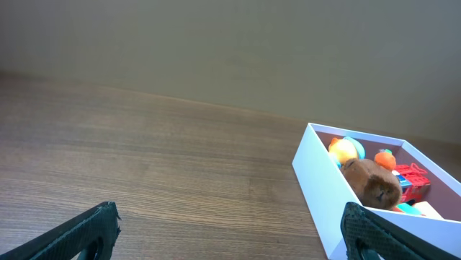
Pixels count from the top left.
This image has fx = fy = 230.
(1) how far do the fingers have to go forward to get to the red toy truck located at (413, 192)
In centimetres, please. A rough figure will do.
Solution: 20 centimetres
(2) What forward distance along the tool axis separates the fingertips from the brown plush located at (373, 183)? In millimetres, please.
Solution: 144 millimetres
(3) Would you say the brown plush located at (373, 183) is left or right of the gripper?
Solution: Right
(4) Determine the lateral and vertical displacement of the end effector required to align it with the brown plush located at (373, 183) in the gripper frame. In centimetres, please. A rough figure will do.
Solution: Right by 16 centimetres, then down by 10 centimetres
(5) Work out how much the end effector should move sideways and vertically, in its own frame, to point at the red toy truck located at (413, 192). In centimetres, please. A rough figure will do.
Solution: Right by 28 centimetres, then down by 17 centimetres
